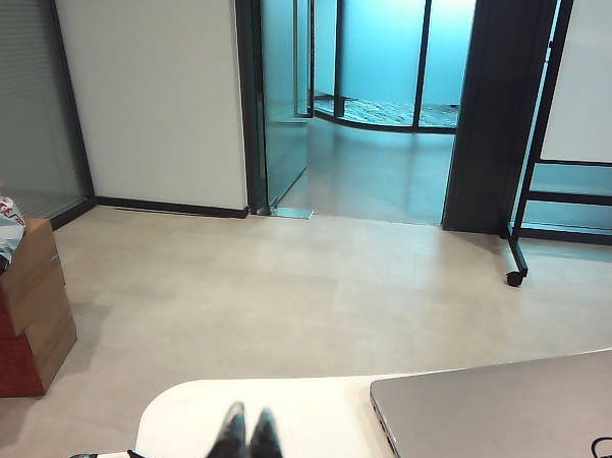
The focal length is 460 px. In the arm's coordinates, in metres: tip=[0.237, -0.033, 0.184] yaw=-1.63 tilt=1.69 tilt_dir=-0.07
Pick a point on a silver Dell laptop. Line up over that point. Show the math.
Silver Dell laptop: at (517, 424)
Where the gripper would land: below the picture
Error right in the picture ~ 0.181 m
Error up in the picture ~ 0.222 m
Picture right, in the arm's axes = (cos(yaw), sin(yaw)) = (cos(-1.63), sin(-1.63)) = (-0.059, -0.998)
Picture up, in the arm's axes = (-sin(yaw), cos(yaw)) = (0.998, -0.059)
Move = error right * picture right + error up * picture up = 0.181 * (-0.059, -0.998) + 0.222 * (0.998, -0.059) = (0.211, -0.194) m
New position = tip + move = (0.237, -0.033) + (0.211, -0.194) = (0.448, -0.227) m
Length of the move = sqrt(0.211**2 + (-0.194)**2) = 0.287 m
Already lined up (within 0.02 m)? 0.287 >= 0.02, so no
